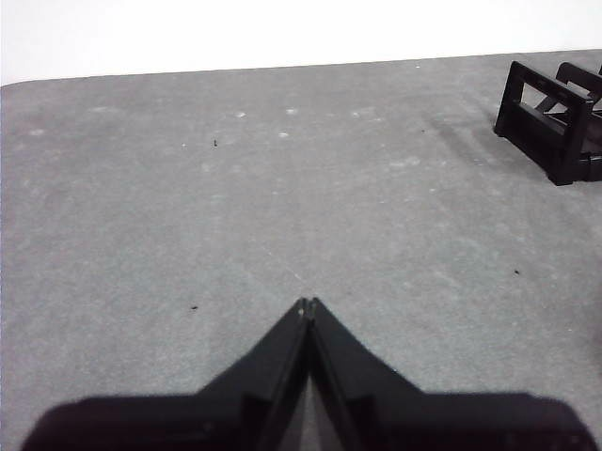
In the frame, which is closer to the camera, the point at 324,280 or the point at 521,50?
the point at 324,280

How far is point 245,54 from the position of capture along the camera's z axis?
69.6cm

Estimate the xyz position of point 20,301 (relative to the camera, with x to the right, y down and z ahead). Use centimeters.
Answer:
(-19.0, 5.0, 28.3)

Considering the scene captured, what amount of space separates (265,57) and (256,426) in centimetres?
71.3

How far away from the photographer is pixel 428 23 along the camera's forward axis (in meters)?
0.704

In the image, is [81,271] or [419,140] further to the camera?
[419,140]

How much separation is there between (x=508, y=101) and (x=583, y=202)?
0.474ft

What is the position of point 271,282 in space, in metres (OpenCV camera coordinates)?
(-0.025, 0.039, 0.294)

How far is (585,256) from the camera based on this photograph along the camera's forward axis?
0.309m

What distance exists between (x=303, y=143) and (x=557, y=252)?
0.880 ft

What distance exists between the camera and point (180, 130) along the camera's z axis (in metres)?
0.505

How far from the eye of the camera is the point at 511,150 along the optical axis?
0.446 meters

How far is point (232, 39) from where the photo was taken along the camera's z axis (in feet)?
2.230

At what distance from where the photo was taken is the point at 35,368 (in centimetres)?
24.0

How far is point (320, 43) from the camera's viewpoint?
0.701 meters

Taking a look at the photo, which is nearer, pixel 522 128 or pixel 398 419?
pixel 398 419

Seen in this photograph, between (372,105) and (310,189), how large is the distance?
0.225m

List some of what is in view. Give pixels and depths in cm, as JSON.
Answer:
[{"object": "plate rack", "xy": [551, 117], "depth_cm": 42.1}]
